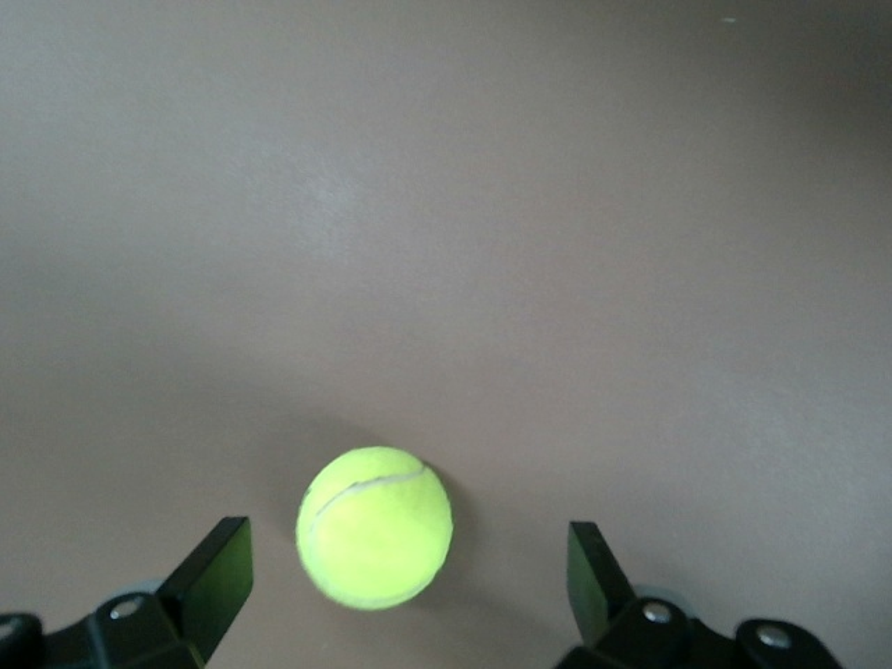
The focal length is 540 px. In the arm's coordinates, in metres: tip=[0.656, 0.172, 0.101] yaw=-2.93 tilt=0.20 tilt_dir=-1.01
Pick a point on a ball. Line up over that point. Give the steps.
Ball: pixel (374, 527)
Where the gripper would land: (434, 484)
Error right in the picture ≈ -0.022 m
Error up in the picture ≈ -0.012 m
Picture right, in the arm's axes = (cos(yaw), sin(yaw)) = (cos(-2.93), sin(-2.93)) = (-0.978, -0.210)
Picture up, in the arm's axes = (-sin(yaw), cos(yaw)) = (0.210, -0.978)
Move = error right × picture right + error up × picture up = -0.022 × (-0.978, -0.210) + (-0.012) × (0.210, -0.978) = (0.019, 0.016) m
Target = tip + move = (0.656, 0.172) + (0.019, 0.016) = (0.675, 0.188) m
Length of the move = √(0.019² + 0.016²) = 0.025 m
Lined up already (within 0.02 m)? 0.025 ≥ 0.02, so no
